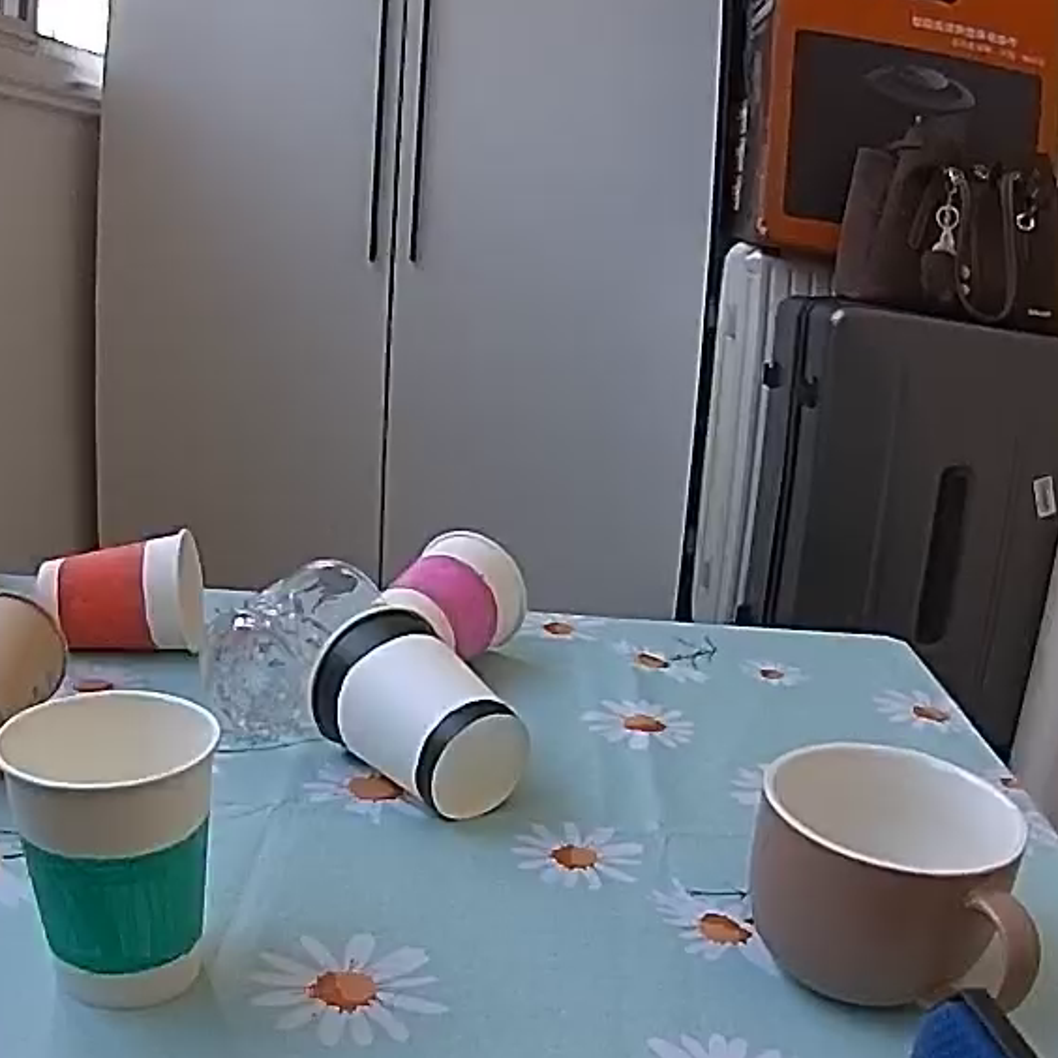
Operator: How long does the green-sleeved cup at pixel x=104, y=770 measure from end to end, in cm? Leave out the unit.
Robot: 10.7
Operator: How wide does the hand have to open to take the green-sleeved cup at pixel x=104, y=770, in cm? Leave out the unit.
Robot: 5.8
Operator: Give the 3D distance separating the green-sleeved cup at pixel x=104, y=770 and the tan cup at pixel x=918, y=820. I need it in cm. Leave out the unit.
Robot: 29.7
